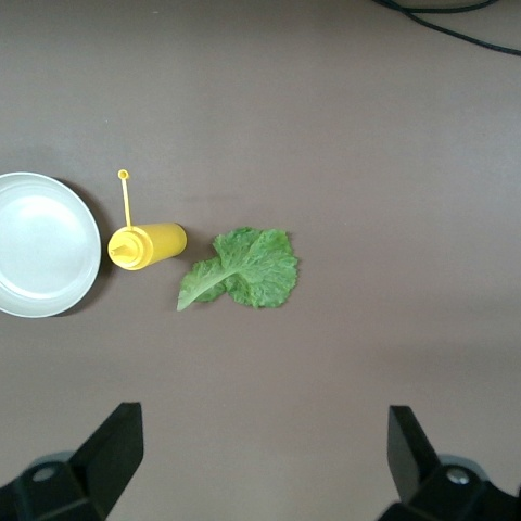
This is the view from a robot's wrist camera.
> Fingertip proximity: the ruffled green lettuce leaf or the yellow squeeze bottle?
yellow squeeze bottle
